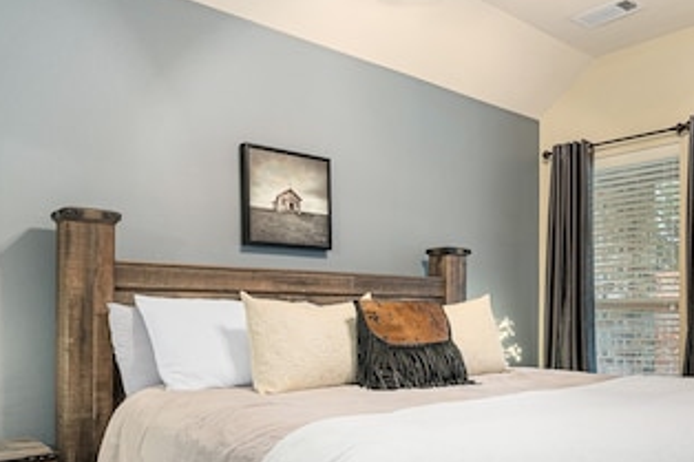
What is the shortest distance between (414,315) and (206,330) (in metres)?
0.84

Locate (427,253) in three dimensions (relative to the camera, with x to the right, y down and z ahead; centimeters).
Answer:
(50, 14, 401)

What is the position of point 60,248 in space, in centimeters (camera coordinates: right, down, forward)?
(-103, 8, 269)

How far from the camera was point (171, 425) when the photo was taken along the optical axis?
204 cm

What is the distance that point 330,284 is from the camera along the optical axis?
336 cm

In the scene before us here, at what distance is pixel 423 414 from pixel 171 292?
5.14 ft

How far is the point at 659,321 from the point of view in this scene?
387 cm

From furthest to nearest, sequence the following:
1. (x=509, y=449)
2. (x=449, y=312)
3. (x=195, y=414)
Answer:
(x=449, y=312) → (x=195, y=414) → (x=509, y=449)

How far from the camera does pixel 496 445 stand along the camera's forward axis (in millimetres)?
1293

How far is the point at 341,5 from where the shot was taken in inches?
142

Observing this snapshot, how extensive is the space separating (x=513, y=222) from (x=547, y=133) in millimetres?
718

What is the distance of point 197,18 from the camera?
10.9 ft

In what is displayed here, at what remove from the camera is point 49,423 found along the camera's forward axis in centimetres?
274

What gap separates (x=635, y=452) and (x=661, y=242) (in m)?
2.94

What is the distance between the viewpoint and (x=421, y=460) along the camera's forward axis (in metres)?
1.21

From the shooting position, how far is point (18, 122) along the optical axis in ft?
9.32

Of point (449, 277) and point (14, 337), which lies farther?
point (449, 277)

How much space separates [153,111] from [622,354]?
304 centimetres

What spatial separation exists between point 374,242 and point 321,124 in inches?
27.1

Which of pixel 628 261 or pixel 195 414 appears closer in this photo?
pixel 195 414

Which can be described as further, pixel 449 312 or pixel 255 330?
pixel 449 312

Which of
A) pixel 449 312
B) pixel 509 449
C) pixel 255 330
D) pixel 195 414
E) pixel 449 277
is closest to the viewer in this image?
pixel 509 449

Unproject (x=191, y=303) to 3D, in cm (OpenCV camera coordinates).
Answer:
(-59, 30, 274)
